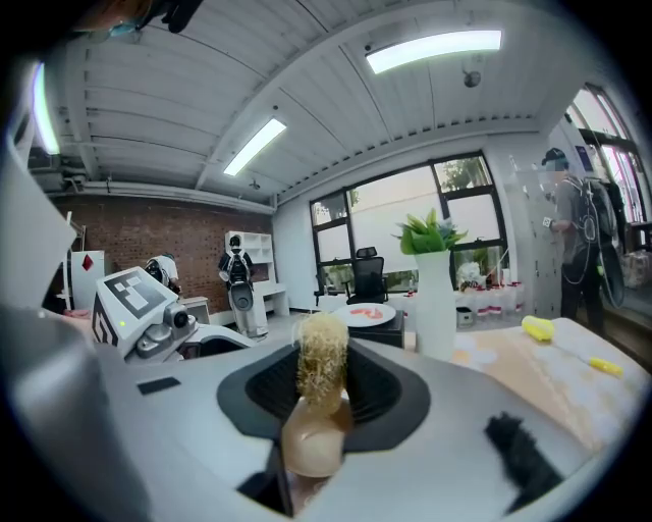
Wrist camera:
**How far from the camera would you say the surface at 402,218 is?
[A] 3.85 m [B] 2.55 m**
B

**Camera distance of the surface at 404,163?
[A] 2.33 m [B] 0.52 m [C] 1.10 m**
A

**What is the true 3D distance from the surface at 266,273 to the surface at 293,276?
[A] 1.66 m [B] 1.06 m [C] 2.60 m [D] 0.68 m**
D

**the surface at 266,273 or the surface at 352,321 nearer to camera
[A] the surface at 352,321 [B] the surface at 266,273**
A

